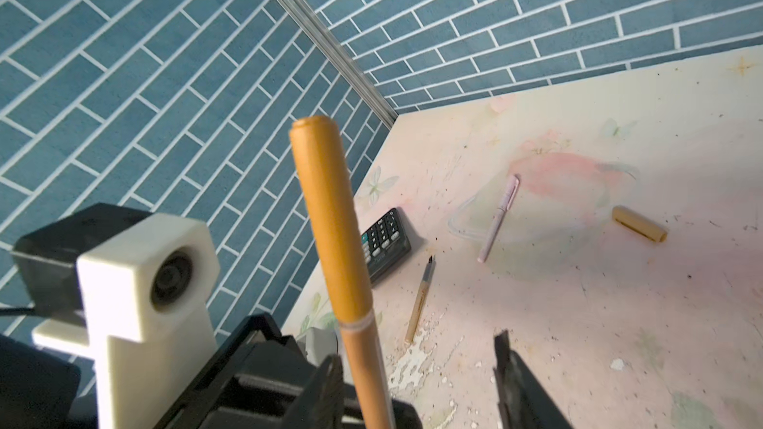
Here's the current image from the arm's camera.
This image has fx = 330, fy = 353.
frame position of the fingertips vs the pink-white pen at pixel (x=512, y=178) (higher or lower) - lower
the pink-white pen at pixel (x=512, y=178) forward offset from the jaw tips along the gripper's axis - 16 in
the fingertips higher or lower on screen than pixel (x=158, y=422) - higher
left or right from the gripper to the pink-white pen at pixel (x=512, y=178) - right
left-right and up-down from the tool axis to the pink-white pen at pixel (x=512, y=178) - right: 6 in, down: 5 in
